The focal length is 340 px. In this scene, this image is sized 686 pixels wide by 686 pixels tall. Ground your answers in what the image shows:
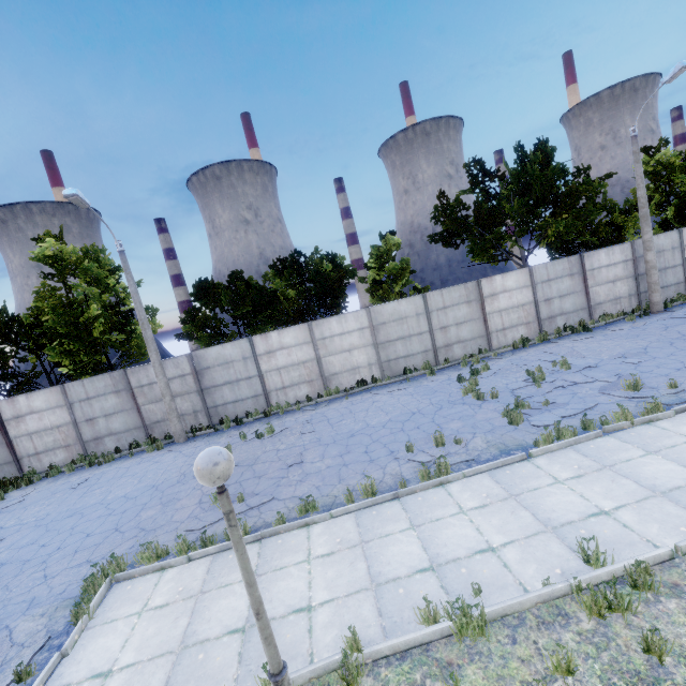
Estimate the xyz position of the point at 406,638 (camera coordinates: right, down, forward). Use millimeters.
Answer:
(797, 3693, 4289)

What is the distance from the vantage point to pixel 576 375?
11625 mm

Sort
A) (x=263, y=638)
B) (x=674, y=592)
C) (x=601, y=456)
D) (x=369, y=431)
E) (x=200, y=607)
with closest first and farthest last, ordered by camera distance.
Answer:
(x=263, y=638)
(x=674, y=592)
(x=200, y=607)
(x=601, y=456)
(x=369, y=431)

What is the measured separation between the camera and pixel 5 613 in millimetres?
6824

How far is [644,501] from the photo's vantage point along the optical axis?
5.68m

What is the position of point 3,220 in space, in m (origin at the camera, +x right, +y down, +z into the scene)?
(-79.06, -28.60, 79.94)

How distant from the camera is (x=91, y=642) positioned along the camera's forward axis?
18.4 feet

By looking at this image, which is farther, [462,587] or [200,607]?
[200,607]

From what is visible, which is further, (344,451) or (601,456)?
(344,451)

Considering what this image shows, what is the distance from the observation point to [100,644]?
18.1 feet

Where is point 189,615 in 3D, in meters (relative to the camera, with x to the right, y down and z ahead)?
(-2.53, 4.50, 5.65)

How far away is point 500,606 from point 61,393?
18.7 meters

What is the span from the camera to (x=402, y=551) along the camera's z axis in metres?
5.89

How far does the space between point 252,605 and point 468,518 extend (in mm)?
4635

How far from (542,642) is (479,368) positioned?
11319mm

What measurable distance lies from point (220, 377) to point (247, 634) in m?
12.5

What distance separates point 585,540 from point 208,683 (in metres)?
5.38

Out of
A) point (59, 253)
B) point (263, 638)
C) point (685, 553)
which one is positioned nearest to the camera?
point (263, 638)

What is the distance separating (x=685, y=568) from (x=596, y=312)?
17.1 metres

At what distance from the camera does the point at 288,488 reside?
897cm

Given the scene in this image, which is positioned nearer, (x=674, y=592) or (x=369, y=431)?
(x=674, y=592)

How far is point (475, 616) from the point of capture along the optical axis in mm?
4070

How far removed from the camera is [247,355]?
1642 cm
